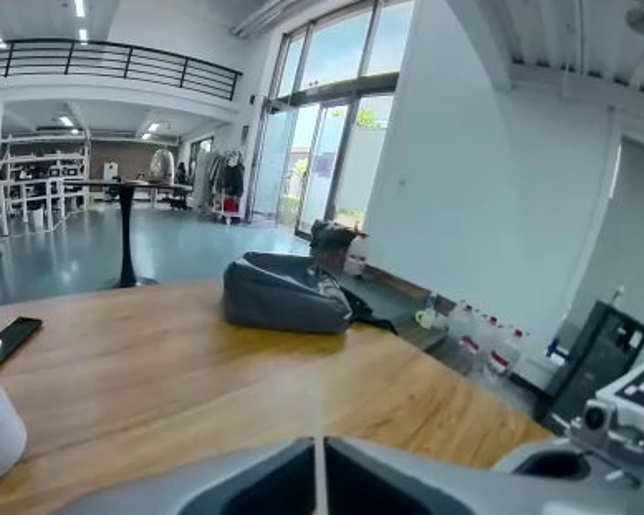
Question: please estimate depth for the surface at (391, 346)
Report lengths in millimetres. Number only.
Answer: 587

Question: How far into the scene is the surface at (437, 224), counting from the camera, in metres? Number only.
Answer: 2.521

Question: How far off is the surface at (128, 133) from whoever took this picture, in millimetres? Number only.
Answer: 4820

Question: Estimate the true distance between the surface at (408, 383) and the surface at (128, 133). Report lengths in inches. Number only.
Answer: 280.7

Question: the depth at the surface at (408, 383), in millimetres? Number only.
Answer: 450

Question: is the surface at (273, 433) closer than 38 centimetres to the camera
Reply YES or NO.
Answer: YES

